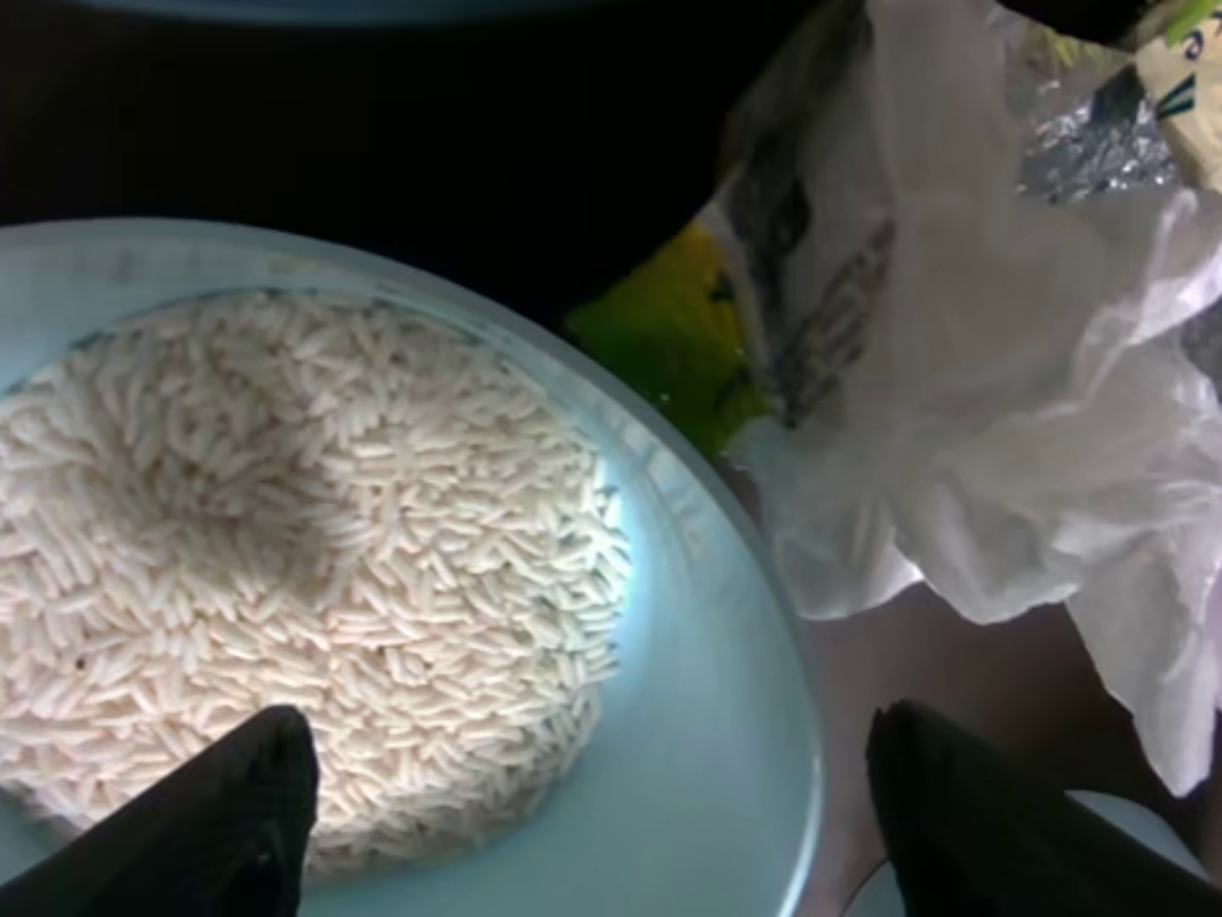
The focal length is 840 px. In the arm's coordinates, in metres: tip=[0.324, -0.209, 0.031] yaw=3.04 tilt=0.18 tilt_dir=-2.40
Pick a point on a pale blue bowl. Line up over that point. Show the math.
Pale blue bowl: at (673, 835)
Where the gripper would land: (566, 625)
Error right in the image ≈ 0.012 m
Error up in the image ≈ -0.020 m
Image right, in the arm's axes = (cos(yaw), sin(yaw)) = (cos(3.04), sin(3.04)) = (-0.995, 0.101)
Image up, in the arm's axes = (-sin(yaw), cos(yaw)) = (-0.101, -0.995)
Move = error right · image right + error up · image up = 0.012 · (-0.995, 0.101) + (-0.020) · (-0.101, -0.995) = (-0.010, 0.021) m
New position = tip + move = (0.324, -0.209) + (-0.010, 0.021) = (0.314, -0.188) m
Length of the move = √((-0.010)² + 0.021²) = 0.023 m
Lined up before moving (within 0.02 m)? 0.023 ≥ 0.02, so no
